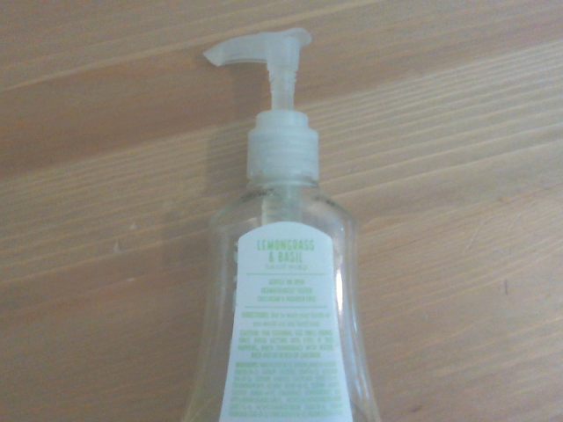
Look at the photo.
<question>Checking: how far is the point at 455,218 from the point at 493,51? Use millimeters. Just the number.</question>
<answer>75</answer>
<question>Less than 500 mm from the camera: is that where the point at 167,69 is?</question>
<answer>yes</answer>
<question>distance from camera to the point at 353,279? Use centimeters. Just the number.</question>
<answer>21.7</answer>
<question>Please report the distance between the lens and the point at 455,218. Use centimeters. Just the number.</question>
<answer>22.6</answer>
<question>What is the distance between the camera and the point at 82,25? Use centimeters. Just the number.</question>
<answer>22.2</answer>
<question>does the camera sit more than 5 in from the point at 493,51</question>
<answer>yes</answer>
